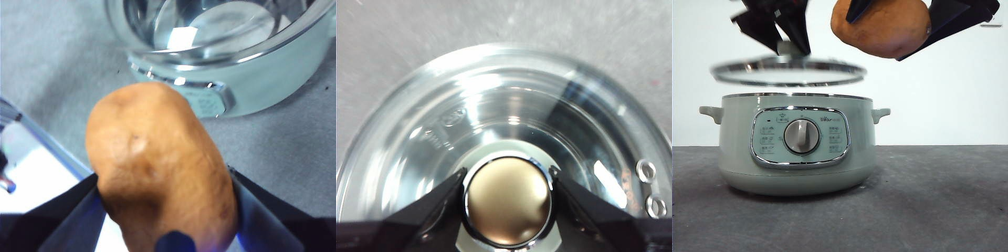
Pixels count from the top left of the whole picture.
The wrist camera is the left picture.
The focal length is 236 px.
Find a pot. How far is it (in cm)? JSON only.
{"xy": [247, 78], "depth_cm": 21.0}
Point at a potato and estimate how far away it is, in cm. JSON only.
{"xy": [160, 163], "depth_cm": 8.4}
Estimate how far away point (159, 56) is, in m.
0.217
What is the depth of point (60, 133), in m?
0.398
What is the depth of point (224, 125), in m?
0.316
